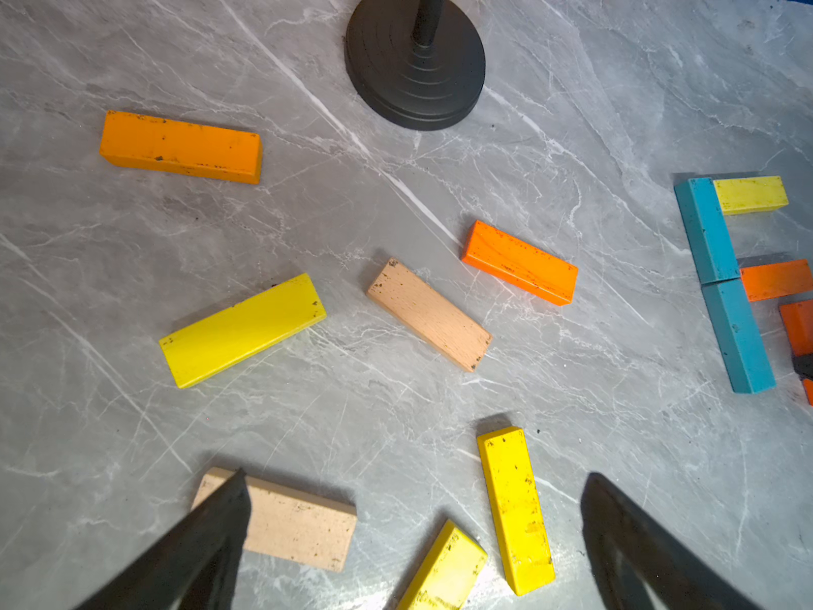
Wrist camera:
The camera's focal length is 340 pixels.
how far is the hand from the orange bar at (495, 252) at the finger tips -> approx. 18.6 centimeters
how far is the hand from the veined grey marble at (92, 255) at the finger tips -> approx. 23.8 centimeters
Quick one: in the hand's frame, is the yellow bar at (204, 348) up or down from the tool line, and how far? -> down 2.5 centimeters
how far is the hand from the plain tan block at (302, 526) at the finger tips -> approx. 13.7 centimeters
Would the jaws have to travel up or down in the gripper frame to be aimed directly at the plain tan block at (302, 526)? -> down
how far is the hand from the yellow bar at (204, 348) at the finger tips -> approx. 16.3 centimeters
